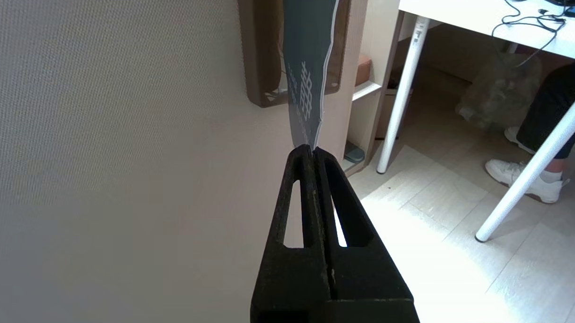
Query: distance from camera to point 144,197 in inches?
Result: Roughly 10.1 inches.
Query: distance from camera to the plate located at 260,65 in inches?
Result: Roughly 8.4 inches.
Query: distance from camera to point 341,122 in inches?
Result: Roughly 12.7 inches.
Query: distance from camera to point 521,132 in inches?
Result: Roughly 48.6 inches.
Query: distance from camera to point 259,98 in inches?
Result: Roughly 9.1 inches.
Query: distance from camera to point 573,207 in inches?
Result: Roughly 50.0 inches.
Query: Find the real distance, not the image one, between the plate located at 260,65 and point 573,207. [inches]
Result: Close to 64.0 inches.
